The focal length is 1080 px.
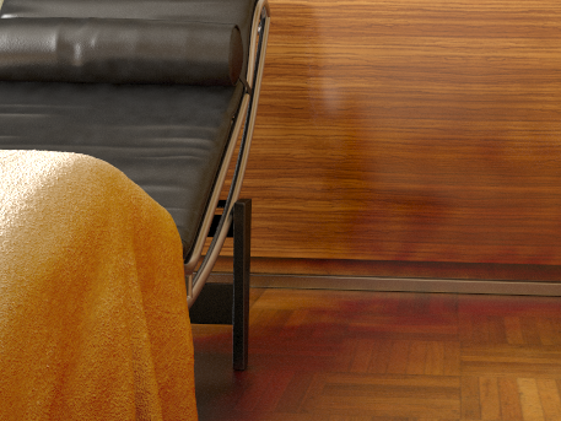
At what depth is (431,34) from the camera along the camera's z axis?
2872 millimetres

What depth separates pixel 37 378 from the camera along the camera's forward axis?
3.82ft

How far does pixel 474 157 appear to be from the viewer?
290 centimetres

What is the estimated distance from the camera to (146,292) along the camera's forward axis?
1.54 m

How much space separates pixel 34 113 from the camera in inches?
89.0

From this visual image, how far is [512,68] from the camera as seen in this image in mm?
2848

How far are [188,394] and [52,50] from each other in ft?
2.94

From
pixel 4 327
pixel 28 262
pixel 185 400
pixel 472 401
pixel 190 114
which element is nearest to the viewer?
pixel 4 327

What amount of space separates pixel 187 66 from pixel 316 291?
0.98 m

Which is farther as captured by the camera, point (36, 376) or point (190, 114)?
point (190, 114)

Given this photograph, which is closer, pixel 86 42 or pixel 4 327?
pixel 4 327

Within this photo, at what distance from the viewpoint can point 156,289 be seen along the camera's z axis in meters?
1.58

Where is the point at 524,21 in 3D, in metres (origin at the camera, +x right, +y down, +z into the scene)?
(0.65, -0.50, 2.83)

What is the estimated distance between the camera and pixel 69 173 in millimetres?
1301

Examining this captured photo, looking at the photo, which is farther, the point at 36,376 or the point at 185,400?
the point at 185,400

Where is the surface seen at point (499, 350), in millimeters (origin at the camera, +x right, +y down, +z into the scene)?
(478, 305, 2405)

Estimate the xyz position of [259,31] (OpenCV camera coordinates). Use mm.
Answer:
(-52, -425, 2578)

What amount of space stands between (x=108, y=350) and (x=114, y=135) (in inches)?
36.2

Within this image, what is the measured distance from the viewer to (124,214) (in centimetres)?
142

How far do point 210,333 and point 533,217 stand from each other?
928 mm

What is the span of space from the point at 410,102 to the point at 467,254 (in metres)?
0.44

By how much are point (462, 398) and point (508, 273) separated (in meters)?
0.93

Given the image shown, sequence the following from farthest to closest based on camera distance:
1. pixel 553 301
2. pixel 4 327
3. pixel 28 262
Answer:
pixel 553 301 → pixel 28 262 → pixel 4 327
